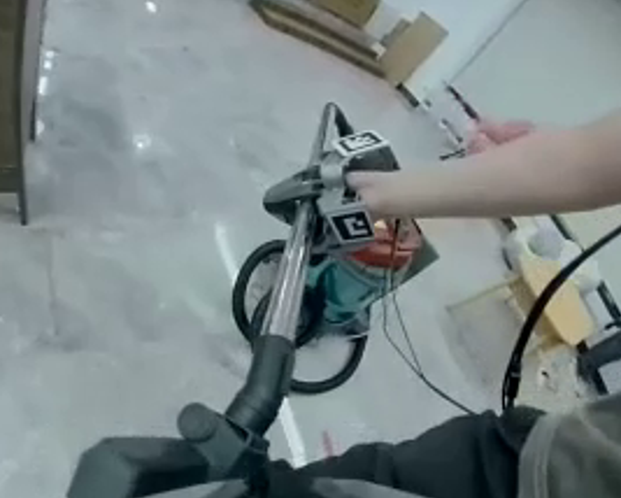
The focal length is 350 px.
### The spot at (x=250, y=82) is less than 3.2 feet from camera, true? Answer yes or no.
no

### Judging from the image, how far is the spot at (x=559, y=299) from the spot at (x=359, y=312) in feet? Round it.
about 4 feet

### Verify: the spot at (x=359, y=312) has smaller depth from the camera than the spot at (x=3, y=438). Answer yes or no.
no

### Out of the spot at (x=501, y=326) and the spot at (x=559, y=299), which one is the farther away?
the spot at (x=501, y=326)

